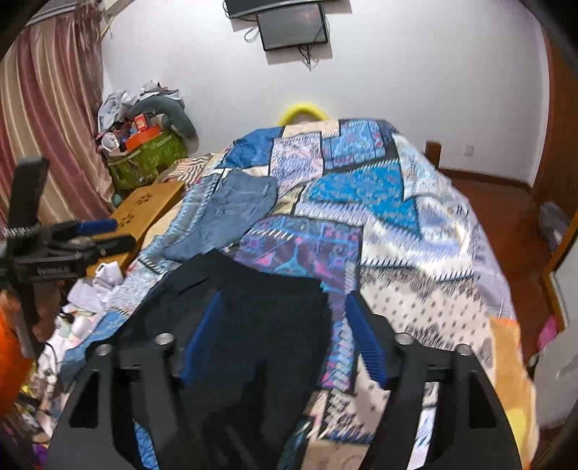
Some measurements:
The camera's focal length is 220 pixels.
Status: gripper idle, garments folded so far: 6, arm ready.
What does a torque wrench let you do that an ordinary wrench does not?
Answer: It lets you tighten a bolt or nut to a specific, measured torque.
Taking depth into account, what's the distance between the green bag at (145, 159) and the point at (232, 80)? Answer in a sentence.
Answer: The straight-line distance between the green bag at (145, 159) and the point at (232, 80) is 82.2cm.
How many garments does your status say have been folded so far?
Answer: 6 garments
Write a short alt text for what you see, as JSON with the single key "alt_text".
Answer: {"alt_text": "A bedroom with dark clothing and a denim item lying on a patchwork-covered bed, seen past black and blue gripper jaws."}
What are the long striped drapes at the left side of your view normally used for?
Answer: Covering a window
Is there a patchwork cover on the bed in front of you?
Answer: Yes, there is.
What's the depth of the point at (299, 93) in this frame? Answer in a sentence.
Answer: The distance between the lens and the point at (299, 93) is 124.3cm.
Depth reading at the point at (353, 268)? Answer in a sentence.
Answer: The camera is separated from the point at (353, 268) by 34.2cm.
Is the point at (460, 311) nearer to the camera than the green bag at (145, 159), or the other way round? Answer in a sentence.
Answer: For the green bag at (145, 159) versus the point at (460, 311), closer to the camera is the point at (460, 311).
